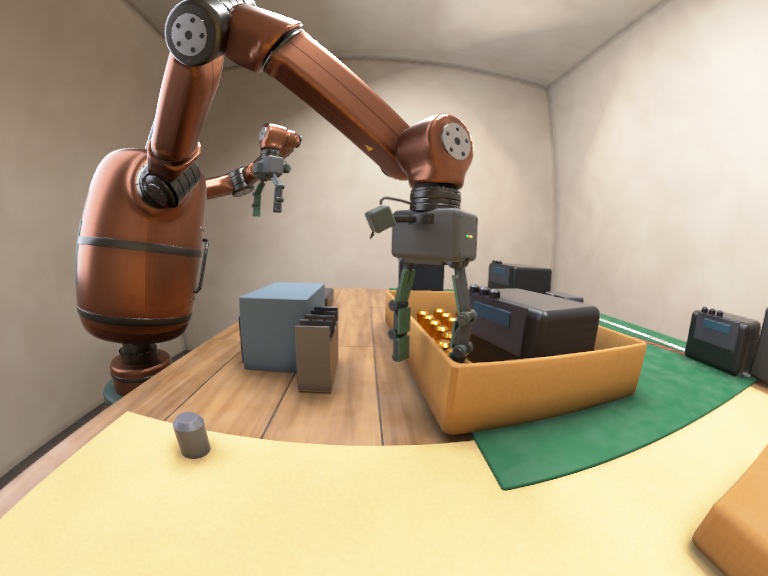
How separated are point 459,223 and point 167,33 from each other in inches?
17.77

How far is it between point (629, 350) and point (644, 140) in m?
1.920

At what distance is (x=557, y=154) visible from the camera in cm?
232.3

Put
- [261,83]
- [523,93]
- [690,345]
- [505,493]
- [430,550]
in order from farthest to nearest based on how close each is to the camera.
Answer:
[523,93], [261,83], [690,345], [505,493], [430,550]

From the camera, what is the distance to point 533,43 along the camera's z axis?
5.379 ft

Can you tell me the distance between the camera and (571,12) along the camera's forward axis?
1.156 m

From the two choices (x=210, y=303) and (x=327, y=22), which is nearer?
(x=327, y=22)

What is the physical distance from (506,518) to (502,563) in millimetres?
49

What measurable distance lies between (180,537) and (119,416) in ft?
0.775

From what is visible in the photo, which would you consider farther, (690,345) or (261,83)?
(261,83)

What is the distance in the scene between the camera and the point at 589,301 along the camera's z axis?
1.997 meters

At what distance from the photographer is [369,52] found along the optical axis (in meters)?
2.067

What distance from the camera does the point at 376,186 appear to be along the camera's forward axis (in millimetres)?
2332

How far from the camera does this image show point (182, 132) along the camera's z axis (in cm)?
37.9

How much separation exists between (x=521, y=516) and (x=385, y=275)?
2.266 metres

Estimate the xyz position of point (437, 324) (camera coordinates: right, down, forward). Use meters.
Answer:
(0.120, 0.082, 0.675)

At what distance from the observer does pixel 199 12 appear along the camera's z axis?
0.662 feet

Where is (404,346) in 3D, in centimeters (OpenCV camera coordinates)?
(2.8, 8.0, 41.3)

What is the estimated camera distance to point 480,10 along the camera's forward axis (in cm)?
139.7

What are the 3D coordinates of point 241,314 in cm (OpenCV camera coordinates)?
(-24.1, 4.5, 47.5)

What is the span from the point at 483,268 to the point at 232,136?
2456 millimetres

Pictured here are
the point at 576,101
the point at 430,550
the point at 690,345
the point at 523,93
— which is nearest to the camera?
the point at 430,550

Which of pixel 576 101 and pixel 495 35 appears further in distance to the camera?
pixel 576 101
